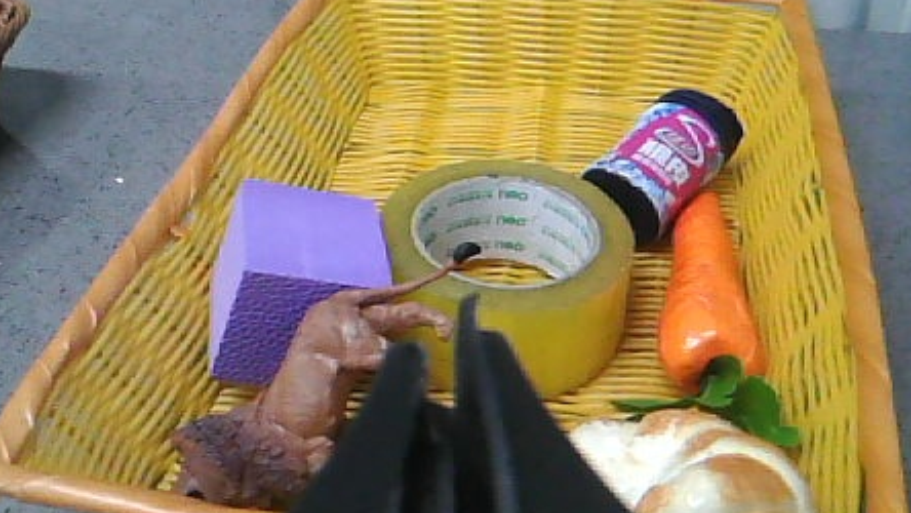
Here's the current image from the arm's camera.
Would the tape be to the left of the fingers in this picture? Format: JSON
Answer: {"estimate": false}
is the orange carrot on the right of the claw? Format: JSON
Answer: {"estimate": true}
Does the gripper undershoot the orange carrot with its fingertips when it advances 100 millimeters in its pointing direction? Format: JSON
Answer: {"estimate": true}
Which way in the image, up or down, should the robot move the tape to put it at the orange carrot? Format: JSON
Answer: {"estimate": "down"}
Can you tell me whether moving the gripper 200 millimeters forward would bring its fingertips beyond the tape? Format: JSON
Answer: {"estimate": false}
